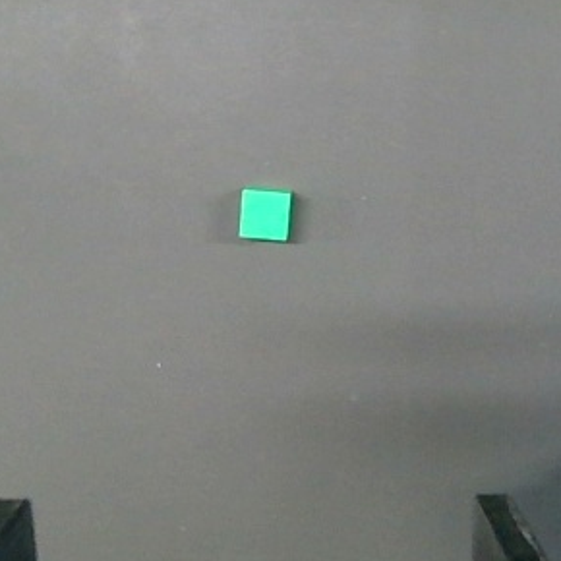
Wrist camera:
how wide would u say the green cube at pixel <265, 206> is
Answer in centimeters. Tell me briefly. The real-world width of the green cube at pixel <265, 206> is close to 3.7cm.
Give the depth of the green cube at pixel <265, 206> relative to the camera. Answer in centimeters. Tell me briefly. Seen from the camera, the green cube at pixel <265, 206> lies at a depth of 55.0cm.
